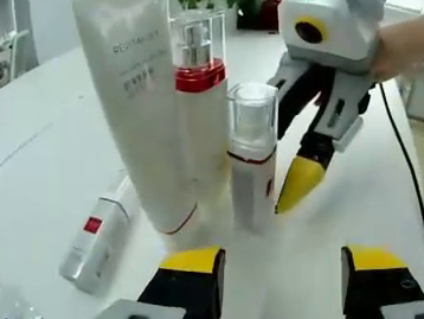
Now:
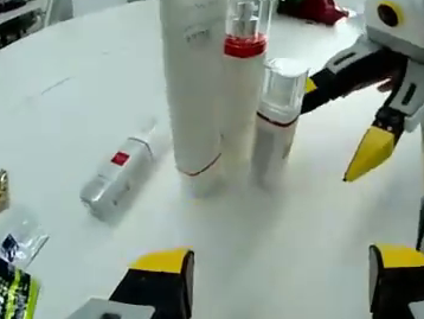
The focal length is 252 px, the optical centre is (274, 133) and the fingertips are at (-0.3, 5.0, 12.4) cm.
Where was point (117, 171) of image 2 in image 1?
[91, 240]
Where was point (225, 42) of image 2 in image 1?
[176, 76]
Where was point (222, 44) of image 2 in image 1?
[172, 79]
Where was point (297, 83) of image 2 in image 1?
[268, 111]
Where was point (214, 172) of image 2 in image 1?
[195, 223]
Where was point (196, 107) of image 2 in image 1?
[155, 160]
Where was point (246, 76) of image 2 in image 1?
[209, 110]
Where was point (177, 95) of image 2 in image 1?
[130, 147]
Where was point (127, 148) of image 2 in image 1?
[98, 212]
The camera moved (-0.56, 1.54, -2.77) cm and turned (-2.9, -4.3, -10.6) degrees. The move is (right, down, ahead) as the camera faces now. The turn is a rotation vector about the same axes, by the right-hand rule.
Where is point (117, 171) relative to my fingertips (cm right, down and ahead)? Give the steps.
Match in image 1: (91, 240)
Lens distortion: too large to triangulate
Depth: about 18.6 cm
Right of the camera: about -13.7 cm
Down from the camera: about 3.3 cm
From the fingertips = (right, down, depth) - fingertips = (-13.7, 3.3, 18.6) - (-0.3, 5.0, 12.4) = (-13.4, -1.7, 6.2) cm
Between the fingers? no
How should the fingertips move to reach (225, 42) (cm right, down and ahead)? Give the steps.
Match in image 1: (176, 76)
Lens distortion: too large to triangulate
Depth: about 17.6 cm
Right of the camera: about -3.6 cm
Down from the camera: about -6.8 cm
From the fingertips = (right, down, depth) - fingertips = (-3.6, -6.8, 17.6) - (-0.3, 5.0, 12.4) = (-3.3, -11.8, 5.2) cm
Between the fingers? no
